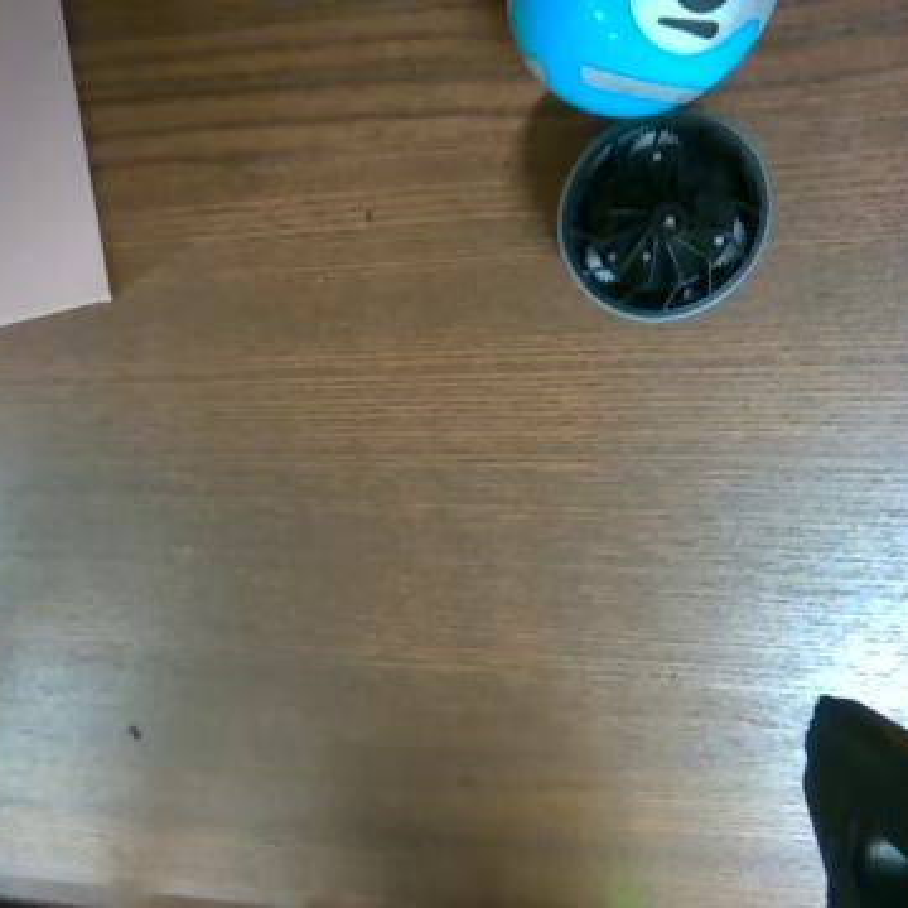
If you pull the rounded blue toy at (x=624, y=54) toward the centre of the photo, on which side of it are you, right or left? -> left
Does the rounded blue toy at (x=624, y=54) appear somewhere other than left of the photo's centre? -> yes
